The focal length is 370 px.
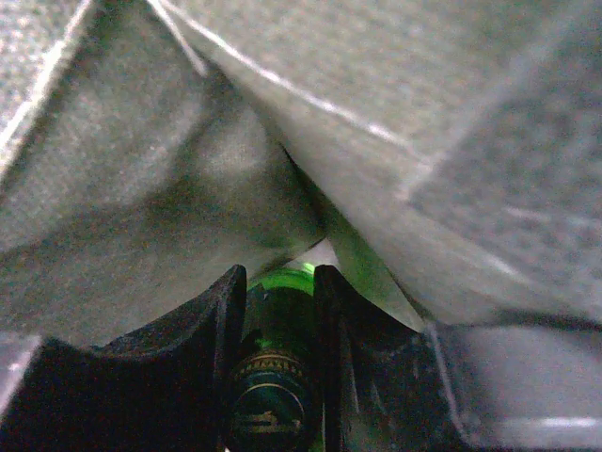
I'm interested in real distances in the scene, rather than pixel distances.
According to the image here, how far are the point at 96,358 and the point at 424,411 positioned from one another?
0.028 meters

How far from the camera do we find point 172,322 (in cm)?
8.0

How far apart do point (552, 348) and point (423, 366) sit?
1.3cm

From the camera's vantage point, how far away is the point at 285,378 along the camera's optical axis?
0.282 feet

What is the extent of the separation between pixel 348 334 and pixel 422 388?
4.6 centimetres

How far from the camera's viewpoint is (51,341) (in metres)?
0.033

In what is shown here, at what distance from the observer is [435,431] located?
0.094 ft

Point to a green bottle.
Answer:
(275, 325)

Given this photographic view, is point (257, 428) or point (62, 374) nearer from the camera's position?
point (62, 374)

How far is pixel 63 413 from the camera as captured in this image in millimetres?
29

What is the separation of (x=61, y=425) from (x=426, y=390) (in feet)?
0.097

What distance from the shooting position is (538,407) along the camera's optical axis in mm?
30

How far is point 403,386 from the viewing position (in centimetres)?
3.1

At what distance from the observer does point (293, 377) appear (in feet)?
0.283

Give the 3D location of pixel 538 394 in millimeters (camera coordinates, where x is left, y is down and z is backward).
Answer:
(-20, 14, -31)

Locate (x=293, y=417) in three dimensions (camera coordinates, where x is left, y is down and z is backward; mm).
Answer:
(2, 43, -84)
